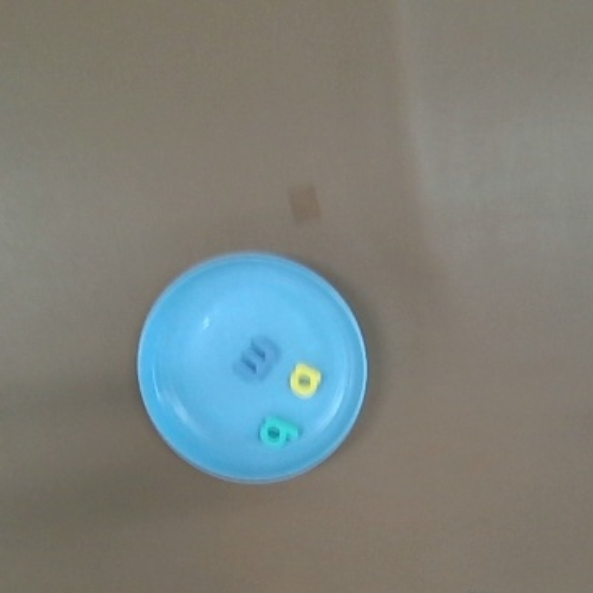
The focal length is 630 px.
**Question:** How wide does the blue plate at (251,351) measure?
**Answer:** Roughly 19.6 centimetres.

